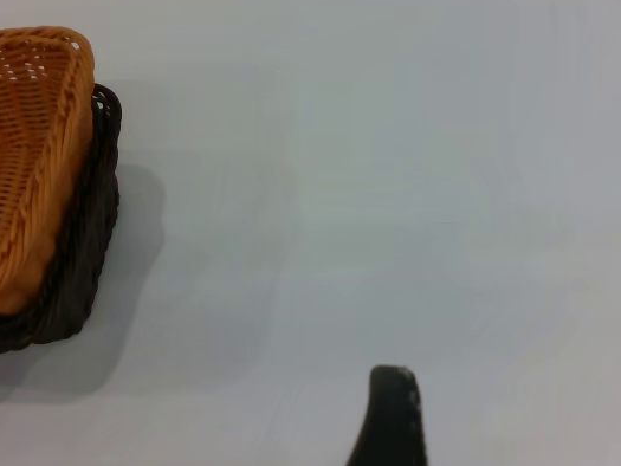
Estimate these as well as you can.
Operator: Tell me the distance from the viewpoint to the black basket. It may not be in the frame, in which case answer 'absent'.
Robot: Roughly 469 mm.
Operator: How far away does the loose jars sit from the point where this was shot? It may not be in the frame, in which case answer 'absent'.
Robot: absent
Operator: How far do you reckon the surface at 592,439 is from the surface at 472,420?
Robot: 74 mm
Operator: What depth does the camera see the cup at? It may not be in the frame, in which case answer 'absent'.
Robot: absent
